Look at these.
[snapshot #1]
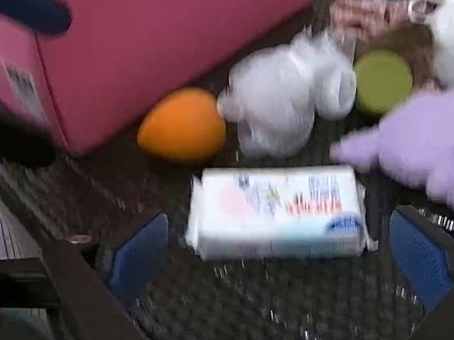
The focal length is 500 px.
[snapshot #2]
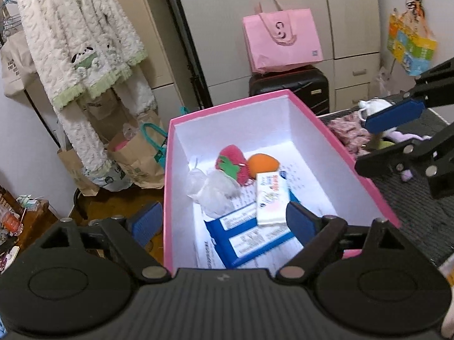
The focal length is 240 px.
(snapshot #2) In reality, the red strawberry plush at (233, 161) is 5.6 cm wide.
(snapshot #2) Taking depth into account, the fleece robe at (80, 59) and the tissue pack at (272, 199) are 80.8 cm apart.
